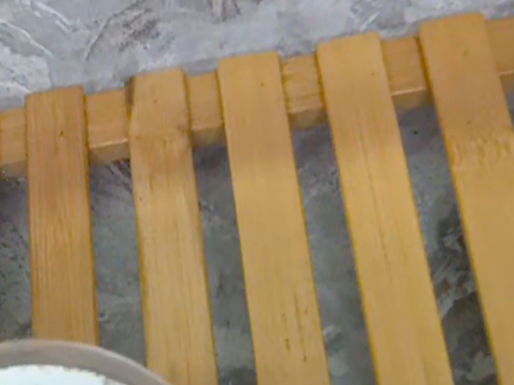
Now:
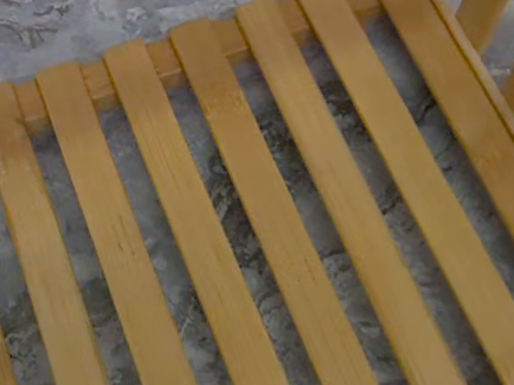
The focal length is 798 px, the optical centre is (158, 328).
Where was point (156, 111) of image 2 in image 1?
[377, 142]
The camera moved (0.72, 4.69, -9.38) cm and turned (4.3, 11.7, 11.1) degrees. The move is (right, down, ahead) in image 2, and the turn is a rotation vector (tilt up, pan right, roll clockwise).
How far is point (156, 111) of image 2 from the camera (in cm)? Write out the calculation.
Match in image 1: (377, 142)
Lens distortion: small, but non-square pixels can throw off triangulation
Estimated depth ≈ 32.9 cm
